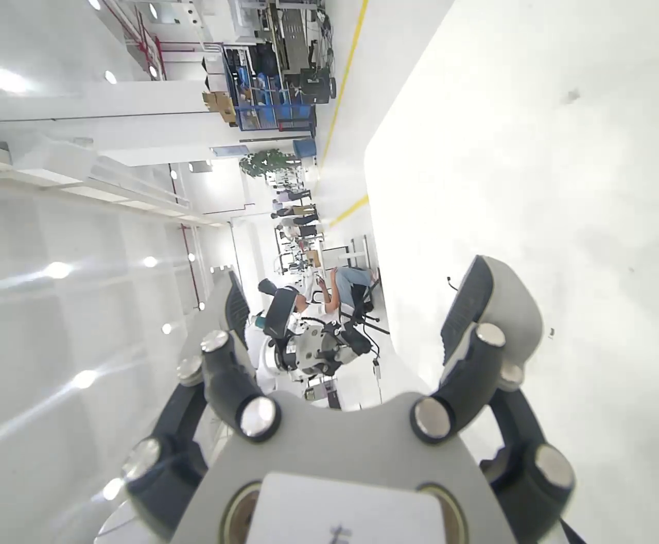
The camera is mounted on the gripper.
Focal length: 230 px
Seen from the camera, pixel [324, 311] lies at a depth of 2.62 metres.
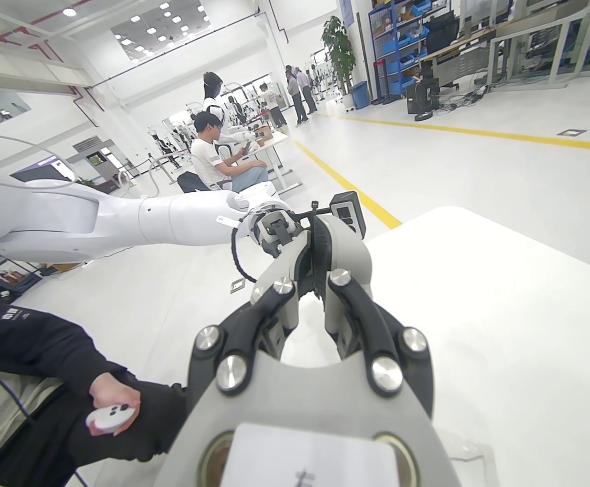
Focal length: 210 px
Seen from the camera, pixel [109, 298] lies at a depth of 2.30 metres.
